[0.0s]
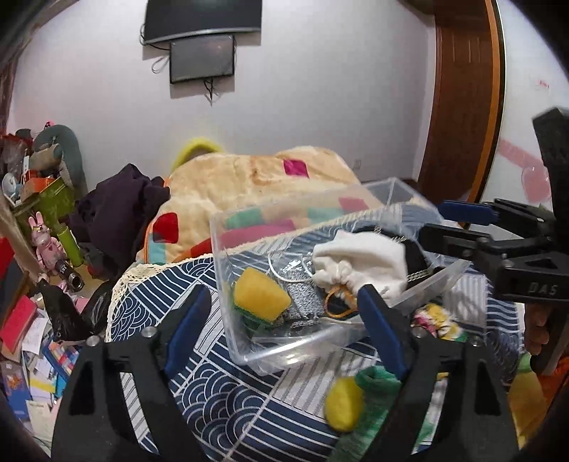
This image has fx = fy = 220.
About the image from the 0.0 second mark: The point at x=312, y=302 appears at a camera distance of 19.2 centimetres.
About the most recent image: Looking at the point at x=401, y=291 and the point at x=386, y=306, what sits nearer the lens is the point at x=386, y=306.
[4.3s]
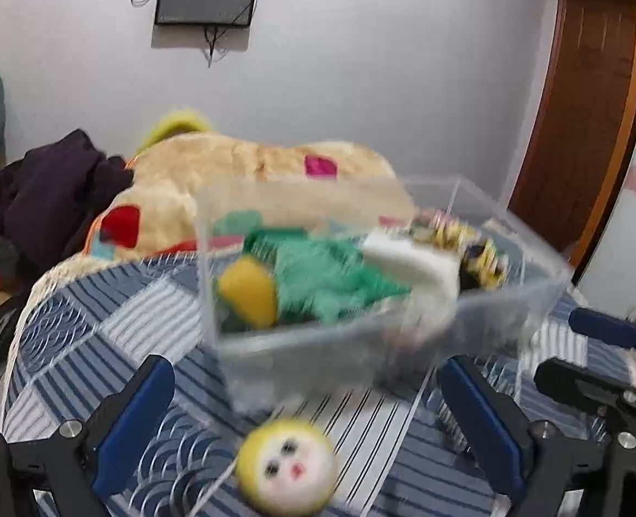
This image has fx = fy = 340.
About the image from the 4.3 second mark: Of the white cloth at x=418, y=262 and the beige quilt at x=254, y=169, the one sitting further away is the beige quilt.
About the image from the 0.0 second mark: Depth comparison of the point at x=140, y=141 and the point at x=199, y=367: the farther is the point at x=140, y=141.
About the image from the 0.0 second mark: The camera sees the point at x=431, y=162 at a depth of 180.7 centimetres.
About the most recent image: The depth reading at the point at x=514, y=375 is 21.4 centimetres.
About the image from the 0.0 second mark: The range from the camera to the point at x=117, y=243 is 45.0 centimetres.
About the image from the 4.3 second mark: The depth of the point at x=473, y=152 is 189.6 centimetres.
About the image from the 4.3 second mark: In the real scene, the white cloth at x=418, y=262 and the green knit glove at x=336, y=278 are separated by 6.1 centimetres, point to point.
